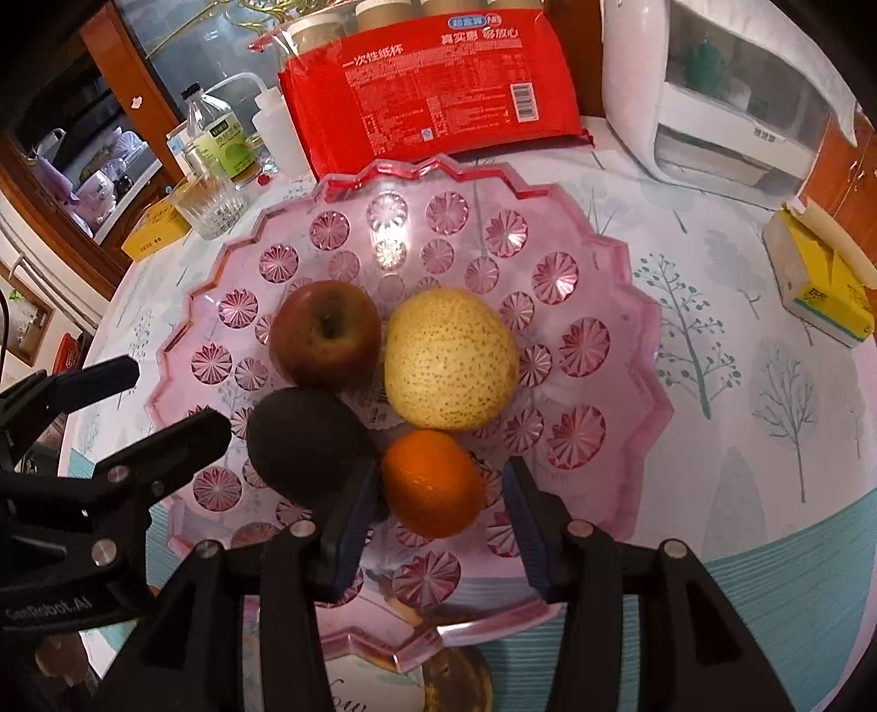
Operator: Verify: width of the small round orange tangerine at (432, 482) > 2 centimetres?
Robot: Yep.
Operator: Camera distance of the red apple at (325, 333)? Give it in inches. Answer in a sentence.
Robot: The red apple at (325, 333) has a depth from the camera of 6.3 inches.
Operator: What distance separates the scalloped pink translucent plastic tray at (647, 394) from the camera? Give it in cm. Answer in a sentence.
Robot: Seen from the camera, the scalloped pink translucent plastic tray at (647, 394) lies at a depth of 10.9 centimetres.
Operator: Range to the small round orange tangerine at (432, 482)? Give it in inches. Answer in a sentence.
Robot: The small round orange tangerine at (432, 482) has a depth from the camera of 4.3 inches.
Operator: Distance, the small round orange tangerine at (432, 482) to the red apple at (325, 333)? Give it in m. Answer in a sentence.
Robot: The 3D distance between the small round orange tangerine at (432, 482) and the red apple at (325, 333) comes to 0.095 metres.
